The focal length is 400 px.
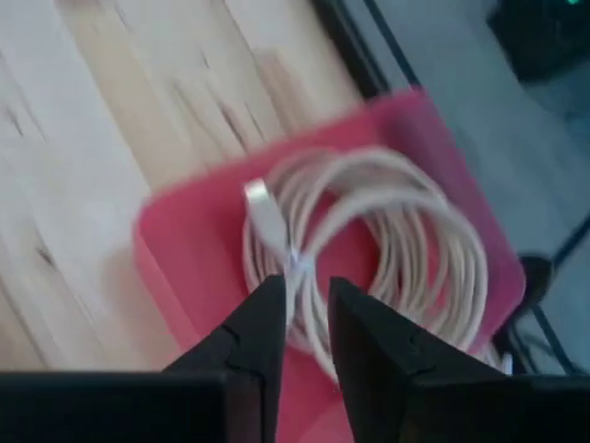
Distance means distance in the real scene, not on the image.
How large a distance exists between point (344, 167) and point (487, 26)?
2615 millimetres

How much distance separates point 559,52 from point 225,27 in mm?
2562

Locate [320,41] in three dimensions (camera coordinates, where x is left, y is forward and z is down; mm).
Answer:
(-23, 373, -167)

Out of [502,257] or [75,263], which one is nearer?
[75,263]

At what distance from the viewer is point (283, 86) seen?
33.4 cm

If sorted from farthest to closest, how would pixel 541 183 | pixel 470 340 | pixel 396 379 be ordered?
pixel 541 183 > pixel 470 340 > pixel 396 379

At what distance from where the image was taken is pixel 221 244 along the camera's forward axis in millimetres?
267

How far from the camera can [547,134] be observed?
238.2 cm

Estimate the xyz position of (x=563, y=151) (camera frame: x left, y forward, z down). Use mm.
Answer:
(-1568, 2425, -406)

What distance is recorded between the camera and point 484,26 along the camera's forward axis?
7.785ft

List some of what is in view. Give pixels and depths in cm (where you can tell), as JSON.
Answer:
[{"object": "cream cable", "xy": [392, 266]}, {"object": "red bin", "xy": [194, 246], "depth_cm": 25.8}]

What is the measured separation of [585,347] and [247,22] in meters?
2.354

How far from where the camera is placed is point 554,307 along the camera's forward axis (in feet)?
6.492

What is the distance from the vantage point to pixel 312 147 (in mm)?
276

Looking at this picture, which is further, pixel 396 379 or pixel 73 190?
pixel 73 190

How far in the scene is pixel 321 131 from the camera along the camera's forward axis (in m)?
0.275

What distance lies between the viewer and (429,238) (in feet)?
0.989

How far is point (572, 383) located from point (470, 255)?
237mm
